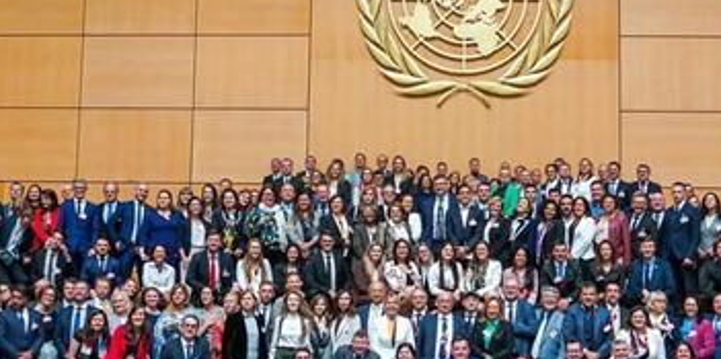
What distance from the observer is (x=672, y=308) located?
9.72 m

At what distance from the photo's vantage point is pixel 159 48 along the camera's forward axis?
1431cm

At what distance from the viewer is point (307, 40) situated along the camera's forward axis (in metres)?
14.0

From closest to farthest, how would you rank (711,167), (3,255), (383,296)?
(383,296)
(3,255)
(711,167)

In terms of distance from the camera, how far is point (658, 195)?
10334 millimetres

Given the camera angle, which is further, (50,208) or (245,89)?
(245,89)

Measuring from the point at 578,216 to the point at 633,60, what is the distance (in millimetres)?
4293

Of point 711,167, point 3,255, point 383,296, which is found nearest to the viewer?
point 383,296

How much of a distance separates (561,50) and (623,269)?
4.82 metres

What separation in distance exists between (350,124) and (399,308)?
16.3ft

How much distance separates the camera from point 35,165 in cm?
1427

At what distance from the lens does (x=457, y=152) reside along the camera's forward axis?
1365 centimetres

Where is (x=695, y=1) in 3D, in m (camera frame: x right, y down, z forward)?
(4.70, -2.51, 13.58)

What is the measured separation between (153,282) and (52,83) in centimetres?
528

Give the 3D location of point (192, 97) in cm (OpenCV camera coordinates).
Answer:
(-238, -117, 1415)

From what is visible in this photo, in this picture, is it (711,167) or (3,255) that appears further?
(711,167)

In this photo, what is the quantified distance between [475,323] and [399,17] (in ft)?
20.6

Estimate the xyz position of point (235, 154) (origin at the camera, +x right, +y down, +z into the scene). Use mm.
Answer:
(-1751, -345, 13947)

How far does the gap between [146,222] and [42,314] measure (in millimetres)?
1778

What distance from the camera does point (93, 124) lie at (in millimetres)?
14239

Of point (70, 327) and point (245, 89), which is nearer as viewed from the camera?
point (70, 327)

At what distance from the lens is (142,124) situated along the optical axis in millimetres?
14173

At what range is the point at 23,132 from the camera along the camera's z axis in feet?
47.1
